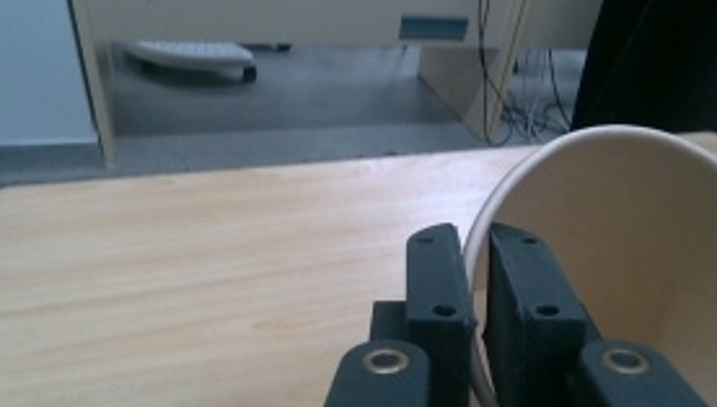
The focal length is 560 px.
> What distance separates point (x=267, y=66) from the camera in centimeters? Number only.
219.8
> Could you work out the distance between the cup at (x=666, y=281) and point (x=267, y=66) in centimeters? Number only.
215.3
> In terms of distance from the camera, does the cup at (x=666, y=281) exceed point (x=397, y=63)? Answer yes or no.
no
